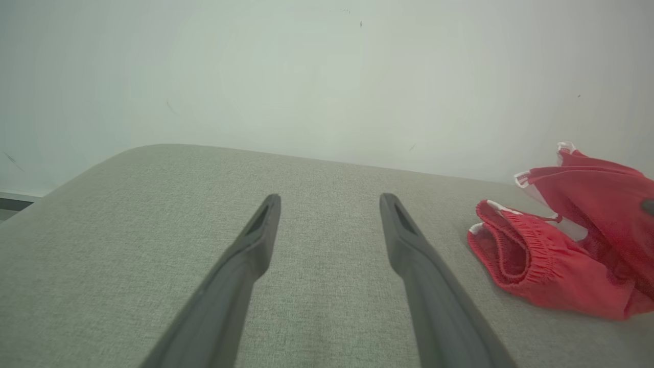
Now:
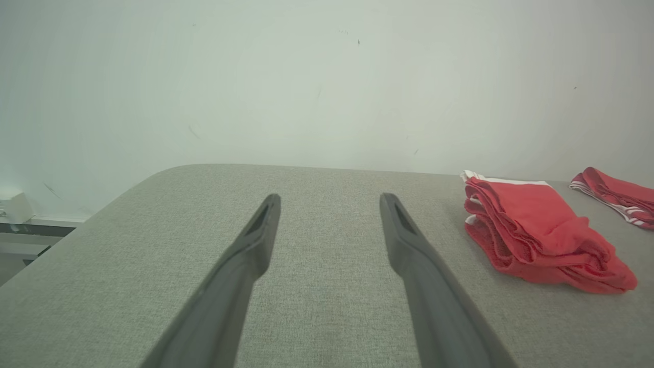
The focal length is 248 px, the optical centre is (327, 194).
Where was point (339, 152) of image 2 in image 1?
[331, 143]
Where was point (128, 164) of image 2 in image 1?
[99, 139]
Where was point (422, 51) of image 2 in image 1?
[428, 41]
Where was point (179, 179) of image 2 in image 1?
[149, 160]
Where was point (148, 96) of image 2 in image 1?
[123, 64]
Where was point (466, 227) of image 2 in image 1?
[467, 237]
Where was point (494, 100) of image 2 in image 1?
[498, 101]
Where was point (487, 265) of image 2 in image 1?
[487, 283]
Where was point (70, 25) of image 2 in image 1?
out of view
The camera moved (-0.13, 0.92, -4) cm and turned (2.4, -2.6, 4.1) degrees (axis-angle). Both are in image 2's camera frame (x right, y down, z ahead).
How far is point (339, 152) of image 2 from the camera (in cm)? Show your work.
Same point in image 1: (331, 143)
Lens distortion: small
With the camera's turn undone = (331, 143) rotated by (-2.4, 2.6, -4.1) degrees = (339, 153)
Parallax in y = 153 − 152 = 1 px, too small to triangulate
Estimated depth ≈ 66.6 cm
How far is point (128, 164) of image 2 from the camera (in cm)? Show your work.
Same point in image 1: (99, 139)
Lens distortion: too large to triangulate
Estimated depth ≈ 66.2 cm
